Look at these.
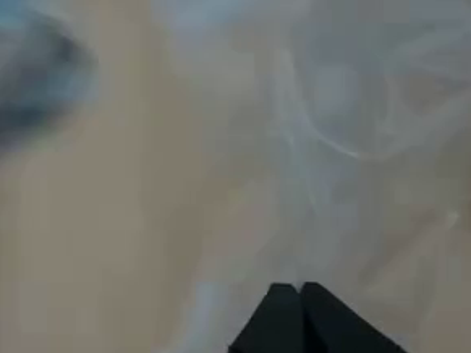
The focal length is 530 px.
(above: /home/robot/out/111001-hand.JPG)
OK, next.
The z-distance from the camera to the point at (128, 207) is 11.9 inches.
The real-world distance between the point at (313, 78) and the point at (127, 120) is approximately 4.5 inches.
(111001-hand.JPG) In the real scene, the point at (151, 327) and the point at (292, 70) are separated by 6.3 inches, point to point.
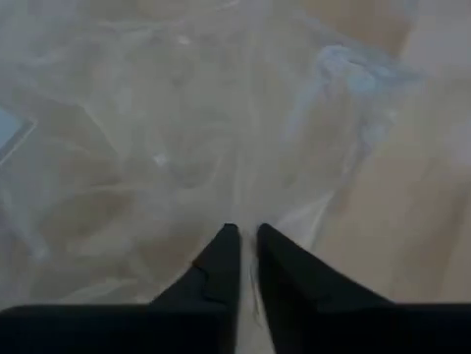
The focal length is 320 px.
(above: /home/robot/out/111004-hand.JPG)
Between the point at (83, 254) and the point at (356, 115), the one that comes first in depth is the point at (83, 254).
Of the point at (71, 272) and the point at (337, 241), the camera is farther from the point at (337, 241).
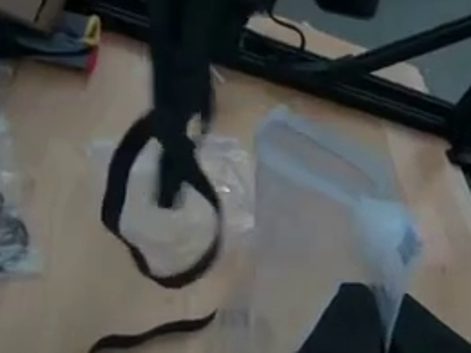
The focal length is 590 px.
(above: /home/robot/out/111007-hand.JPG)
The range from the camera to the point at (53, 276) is 17.7 inches.
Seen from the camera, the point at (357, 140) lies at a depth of 28.8 inches.
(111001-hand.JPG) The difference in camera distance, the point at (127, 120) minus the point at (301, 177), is 1.9 inches.
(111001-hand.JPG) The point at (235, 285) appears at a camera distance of 10.5 inches.
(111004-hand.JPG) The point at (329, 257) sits 6.4 inches from the camera.
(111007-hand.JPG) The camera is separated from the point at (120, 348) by 16.7 inches.
